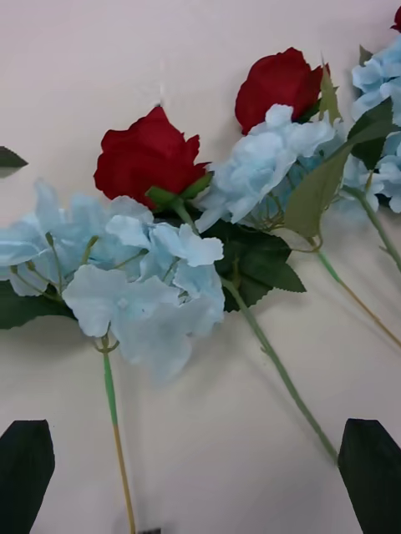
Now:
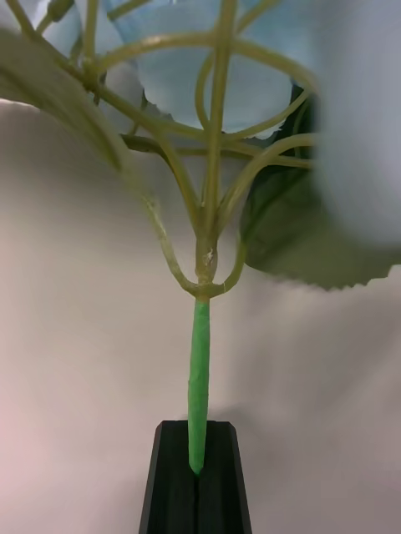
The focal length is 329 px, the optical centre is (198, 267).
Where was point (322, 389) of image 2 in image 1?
[162, 382]
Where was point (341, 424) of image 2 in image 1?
[171, 398]
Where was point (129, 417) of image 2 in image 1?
[69, 398]
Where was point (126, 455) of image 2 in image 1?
[67, 417]
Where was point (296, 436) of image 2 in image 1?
[150, 405]
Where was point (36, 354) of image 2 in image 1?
[26, 368]
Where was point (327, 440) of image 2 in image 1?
[165, 406]
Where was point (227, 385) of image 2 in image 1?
[117, 381]
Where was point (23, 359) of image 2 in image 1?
[20, 371]
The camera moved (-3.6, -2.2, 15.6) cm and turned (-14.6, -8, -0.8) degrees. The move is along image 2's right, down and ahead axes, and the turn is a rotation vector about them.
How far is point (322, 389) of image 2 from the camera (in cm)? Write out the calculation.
Match in image 1: (162, 382)
Lens distortion: small
Corrected for the turn = (162, 382) rotated by (14.6, 8, 0.8) degrees = (208, 293)
Parallax in x = 208 - 322 = -114 px
Pixels from centre = 208 - 198 = 10 px
Depth = (focal length * move right - pixels from centre * move ahead) / parallax = (329 * (-3.6) - 10 * 15.6) / (-114) = (-1184.4 - 156) / (-114) = -1340.4 / (-114) = 11.8 cm
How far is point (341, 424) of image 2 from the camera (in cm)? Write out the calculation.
Match in image 1: (171, 398)
Lens distortion: small
Corrected for the turn = (171, 398) rotated by (14.6, 8, 0.8) degrees = (216, 308)
Parallax in x = 216 - 341 = -125 px
Pixels from centre = 216 - 198 = 18 px
Depth = (focal length * move right - pixels from centre * move ahead) / parallax = (329 * (-3.6) - 18 * 15.6) / (-125) = (-1184.4 - 280.8) / (-125) = -1465.2 / (-125) = 11.7 cm
